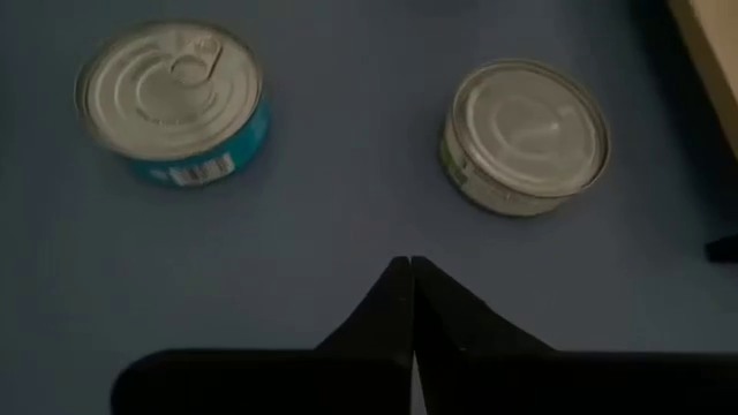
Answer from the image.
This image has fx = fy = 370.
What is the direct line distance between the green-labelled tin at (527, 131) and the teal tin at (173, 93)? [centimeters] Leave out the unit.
18.0
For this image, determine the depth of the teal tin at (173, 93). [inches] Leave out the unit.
7.2
